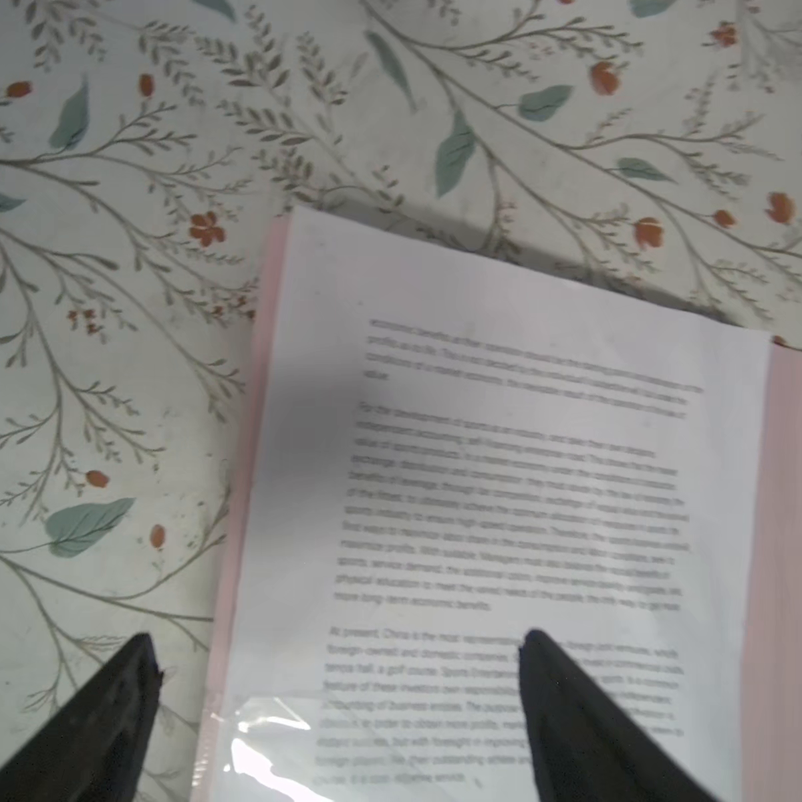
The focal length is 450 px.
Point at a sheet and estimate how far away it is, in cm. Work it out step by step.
Pixel: (514, 452)
Edges: (248, 506), (753, 542)
Apparent size = √((753 - 248)² + (542 - 506)²) = 506 px
Real size ≈ 21.4 cm
Depth = focal length · real size / apparent size = 450 · 21.4 / 506 = 19.0 cm
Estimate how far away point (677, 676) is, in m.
0.18
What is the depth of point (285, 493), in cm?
17.4
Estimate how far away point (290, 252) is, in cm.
18.9
